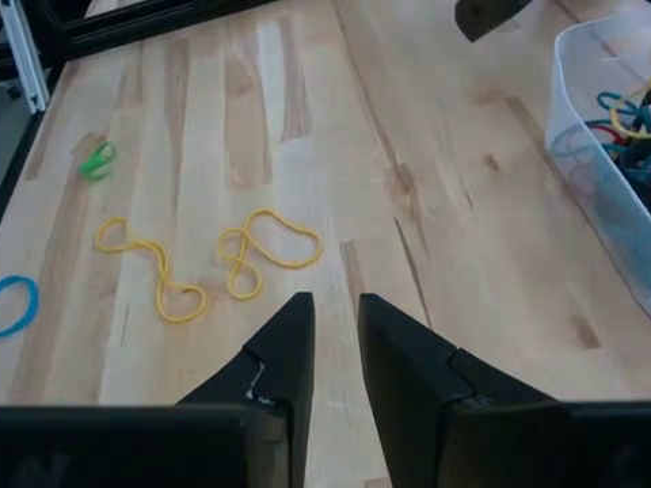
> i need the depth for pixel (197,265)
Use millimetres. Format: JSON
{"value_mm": 336}
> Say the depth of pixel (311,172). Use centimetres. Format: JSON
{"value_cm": 37.4}
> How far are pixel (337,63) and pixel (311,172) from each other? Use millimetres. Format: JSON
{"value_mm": 160}
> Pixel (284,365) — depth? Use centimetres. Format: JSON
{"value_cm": 7.0}
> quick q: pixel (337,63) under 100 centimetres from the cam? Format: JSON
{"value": true}
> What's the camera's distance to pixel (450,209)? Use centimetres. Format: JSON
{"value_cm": 32.6}
